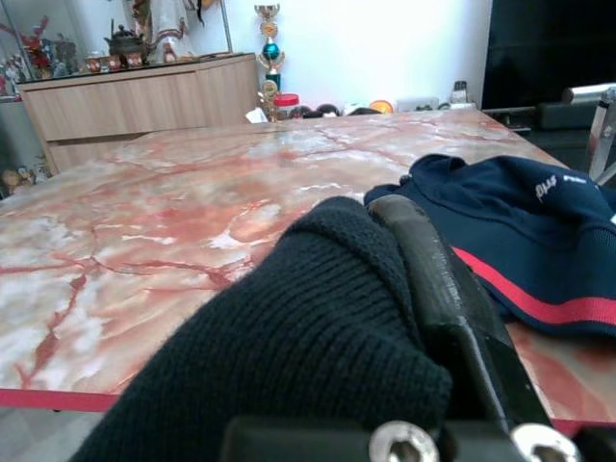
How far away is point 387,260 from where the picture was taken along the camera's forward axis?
6.5cm

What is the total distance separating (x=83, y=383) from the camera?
24.7 centimetres

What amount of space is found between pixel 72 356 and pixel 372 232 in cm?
28.3

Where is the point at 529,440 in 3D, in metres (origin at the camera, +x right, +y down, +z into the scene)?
(0.034, 0.033, 0.060)

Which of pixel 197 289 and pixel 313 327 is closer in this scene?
pixel 313 327

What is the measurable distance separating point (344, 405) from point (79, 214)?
0.591m

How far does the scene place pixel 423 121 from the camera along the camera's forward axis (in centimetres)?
81.3

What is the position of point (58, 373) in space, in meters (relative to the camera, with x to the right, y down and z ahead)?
(-0.166, 0.097, 0.256)

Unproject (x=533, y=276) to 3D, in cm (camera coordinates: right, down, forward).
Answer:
(14.4, 3.2, 24.8)

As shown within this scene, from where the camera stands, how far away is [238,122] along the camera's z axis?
49.95 inches

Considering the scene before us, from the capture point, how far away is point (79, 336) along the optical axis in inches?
11.47

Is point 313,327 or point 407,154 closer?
point 313,327

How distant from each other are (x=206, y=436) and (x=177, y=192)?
0.577m

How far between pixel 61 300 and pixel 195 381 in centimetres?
33.6

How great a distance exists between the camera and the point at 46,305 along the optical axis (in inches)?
13.21

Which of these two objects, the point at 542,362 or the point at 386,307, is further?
the point at 542,362

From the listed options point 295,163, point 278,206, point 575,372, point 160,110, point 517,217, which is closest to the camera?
point 575,372

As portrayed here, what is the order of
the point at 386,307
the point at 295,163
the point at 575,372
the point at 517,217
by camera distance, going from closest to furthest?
the point at 386,307 → the point at 575,372 → the point at 517,217 → the point at 295,163

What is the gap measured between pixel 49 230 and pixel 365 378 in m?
0.563

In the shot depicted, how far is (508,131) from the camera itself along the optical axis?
2.338 ft

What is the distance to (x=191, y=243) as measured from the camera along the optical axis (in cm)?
42.3

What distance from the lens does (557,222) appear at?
0.980 feet

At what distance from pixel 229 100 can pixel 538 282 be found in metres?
1.120
